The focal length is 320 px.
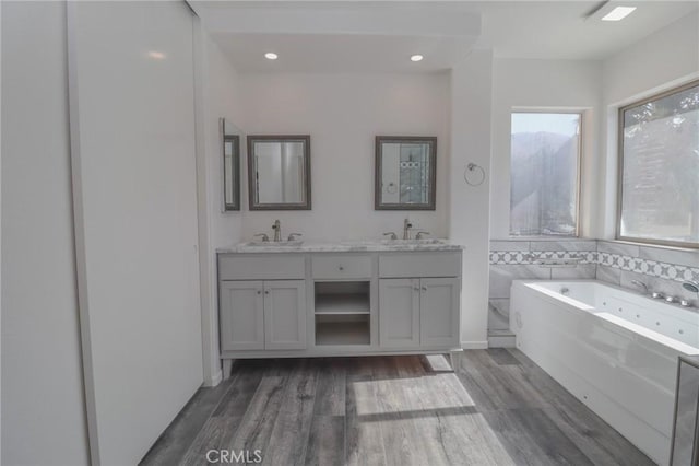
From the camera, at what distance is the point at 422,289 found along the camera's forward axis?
2332 millimetres

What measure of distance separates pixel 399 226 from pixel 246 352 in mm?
1607

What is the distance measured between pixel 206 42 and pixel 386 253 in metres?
1.86

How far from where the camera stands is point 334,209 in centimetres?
285

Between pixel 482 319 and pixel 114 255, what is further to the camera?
pixel 482 319

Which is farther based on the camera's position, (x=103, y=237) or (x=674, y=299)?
(x=674, y=299)

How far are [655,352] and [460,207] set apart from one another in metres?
1.50

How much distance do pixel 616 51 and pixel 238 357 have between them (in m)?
3.92

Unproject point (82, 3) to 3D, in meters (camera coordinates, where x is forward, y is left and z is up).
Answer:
(1.17, 0.98, 0.84)

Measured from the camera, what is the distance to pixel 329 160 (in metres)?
2.82

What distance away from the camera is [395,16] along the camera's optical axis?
2.11 m

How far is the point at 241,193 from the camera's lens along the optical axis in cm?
273

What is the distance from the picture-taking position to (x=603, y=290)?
108 inches

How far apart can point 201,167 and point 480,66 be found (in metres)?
2.33

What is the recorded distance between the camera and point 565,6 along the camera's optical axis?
209 centimetres

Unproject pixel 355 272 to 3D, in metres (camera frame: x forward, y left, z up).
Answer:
(2.32, -0.04, -0.29)

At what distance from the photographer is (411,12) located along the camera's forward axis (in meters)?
2.11

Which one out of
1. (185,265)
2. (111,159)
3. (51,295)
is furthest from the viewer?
(185,265)

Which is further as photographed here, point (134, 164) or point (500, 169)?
point (500, 169)

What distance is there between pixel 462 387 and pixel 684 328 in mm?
1557

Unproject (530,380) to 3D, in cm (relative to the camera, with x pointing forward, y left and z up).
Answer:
(227, -129, -105)

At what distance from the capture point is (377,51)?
7.72 ft

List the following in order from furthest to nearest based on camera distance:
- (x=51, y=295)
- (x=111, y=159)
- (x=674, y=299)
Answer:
(x=674, y=299) → (x=111, y=159) → (x=51, y=295)
